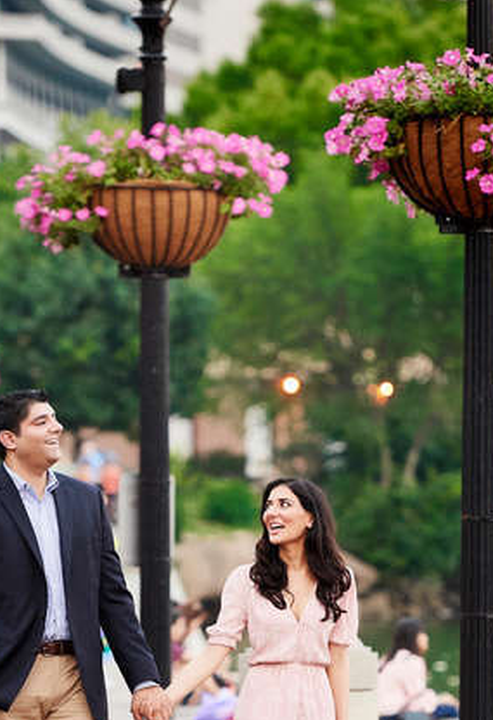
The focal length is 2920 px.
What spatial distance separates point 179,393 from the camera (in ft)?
217

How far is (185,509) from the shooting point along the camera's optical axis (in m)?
62.7

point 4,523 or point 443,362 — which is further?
point 443,362

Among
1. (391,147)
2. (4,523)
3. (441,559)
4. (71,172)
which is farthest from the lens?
(441,559)

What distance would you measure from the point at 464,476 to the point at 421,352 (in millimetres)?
49310

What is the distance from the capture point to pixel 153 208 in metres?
16.2

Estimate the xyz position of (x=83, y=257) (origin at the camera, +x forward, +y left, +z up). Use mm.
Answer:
(69460, 3835, 2425)

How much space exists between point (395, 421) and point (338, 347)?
2.06 metres

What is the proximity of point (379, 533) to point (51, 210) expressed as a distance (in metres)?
45.2

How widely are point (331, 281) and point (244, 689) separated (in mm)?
51347

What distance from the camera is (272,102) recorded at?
64400 mm

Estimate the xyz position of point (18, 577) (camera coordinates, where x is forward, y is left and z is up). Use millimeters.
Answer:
(9879, 770, -732)

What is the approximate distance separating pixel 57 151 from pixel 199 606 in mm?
9904

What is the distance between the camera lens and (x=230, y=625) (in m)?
10.1

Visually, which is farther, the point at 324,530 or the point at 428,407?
the point at 428,407

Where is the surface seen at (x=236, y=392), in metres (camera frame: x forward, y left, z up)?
(64.47, 0.23, -0.71)

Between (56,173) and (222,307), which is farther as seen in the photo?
(222,307)

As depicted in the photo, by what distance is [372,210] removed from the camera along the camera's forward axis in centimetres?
6154

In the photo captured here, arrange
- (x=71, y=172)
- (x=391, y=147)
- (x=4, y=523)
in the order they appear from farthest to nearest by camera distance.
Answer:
(x=71, y=172) > (x=391, y=147) > (x=4, y=523)

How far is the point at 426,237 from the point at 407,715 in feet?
122

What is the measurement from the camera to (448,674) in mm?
39149

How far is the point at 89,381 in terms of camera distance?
70457 mm

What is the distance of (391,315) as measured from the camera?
6159cm
